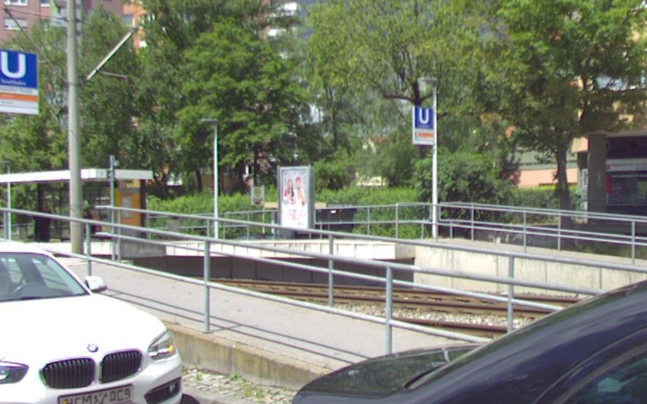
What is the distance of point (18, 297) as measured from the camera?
589 cm

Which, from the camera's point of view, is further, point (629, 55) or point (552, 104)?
point (552, 104)

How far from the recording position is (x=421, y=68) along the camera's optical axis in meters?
38.3

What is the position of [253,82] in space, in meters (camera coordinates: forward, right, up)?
(52.45, -4.66, 7.88)

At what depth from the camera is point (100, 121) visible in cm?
5847

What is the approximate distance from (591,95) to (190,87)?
35022 millimetres

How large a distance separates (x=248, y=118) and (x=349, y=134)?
14.5 meters

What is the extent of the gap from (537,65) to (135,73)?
1441 inches

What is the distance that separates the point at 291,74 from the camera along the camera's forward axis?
54291 millimetres

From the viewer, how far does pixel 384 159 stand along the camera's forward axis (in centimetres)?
4815

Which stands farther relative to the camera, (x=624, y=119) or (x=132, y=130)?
(x=132, y=130)

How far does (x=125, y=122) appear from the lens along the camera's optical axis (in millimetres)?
54823

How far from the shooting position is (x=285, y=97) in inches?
2056

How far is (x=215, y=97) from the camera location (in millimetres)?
52142

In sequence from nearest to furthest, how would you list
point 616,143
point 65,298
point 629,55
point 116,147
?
point 65,298 → point 629,55 → point 616,143 → point 116,147

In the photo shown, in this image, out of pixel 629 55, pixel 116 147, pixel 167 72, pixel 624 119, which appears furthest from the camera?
pixel 116 147

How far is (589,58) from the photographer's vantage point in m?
23.1

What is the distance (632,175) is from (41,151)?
1734 inches

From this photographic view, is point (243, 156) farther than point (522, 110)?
Yes

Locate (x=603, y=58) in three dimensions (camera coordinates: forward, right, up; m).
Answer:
(23.01, 8.71, 4.34)

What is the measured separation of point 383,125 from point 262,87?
873cm

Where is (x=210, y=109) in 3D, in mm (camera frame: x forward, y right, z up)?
(51170, -7386, 5877)

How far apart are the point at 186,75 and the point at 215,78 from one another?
23.1ft
